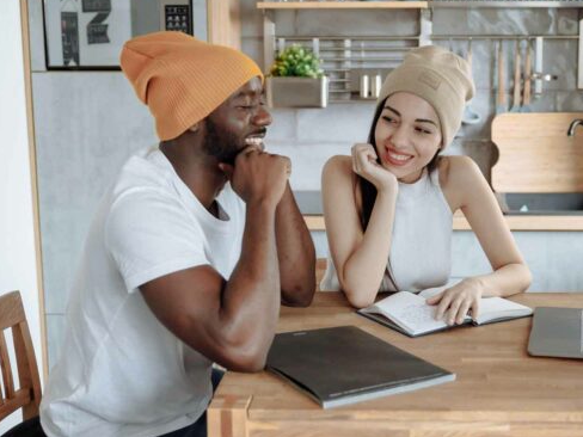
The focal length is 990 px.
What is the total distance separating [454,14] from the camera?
3.93m

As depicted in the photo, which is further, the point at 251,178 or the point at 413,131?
the point at 413,131

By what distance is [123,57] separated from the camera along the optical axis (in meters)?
1.89

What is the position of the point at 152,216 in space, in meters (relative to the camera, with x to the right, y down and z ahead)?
(-0.24, 0.00, 1.70)

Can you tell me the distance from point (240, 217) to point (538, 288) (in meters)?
1.65

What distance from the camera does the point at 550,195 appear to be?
3.85 meters

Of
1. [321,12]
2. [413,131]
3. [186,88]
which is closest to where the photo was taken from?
[186,88]

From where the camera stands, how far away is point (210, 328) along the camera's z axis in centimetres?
164

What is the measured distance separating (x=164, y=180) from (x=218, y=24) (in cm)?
191

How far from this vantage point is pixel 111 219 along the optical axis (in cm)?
173

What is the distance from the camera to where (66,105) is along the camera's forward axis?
366cm

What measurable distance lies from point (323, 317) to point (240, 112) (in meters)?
0.46

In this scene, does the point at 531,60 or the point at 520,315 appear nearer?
the point at 520,315

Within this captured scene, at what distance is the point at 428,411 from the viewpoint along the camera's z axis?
1478 mm

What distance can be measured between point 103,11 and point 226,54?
1.92 meters

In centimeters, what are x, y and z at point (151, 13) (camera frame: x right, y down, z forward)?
(-50, -73, 359)

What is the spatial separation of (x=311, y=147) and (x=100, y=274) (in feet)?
7.65

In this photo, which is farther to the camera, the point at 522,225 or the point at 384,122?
the point at 522,225

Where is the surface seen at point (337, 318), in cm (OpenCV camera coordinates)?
(9, 20, 202)

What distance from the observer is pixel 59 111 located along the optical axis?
3659 mm

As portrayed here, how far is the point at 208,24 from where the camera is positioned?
140 inches

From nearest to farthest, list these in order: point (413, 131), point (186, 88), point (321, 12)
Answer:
point (186, 88)
point (413, 131)
point (321, 12)

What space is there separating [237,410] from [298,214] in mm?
792
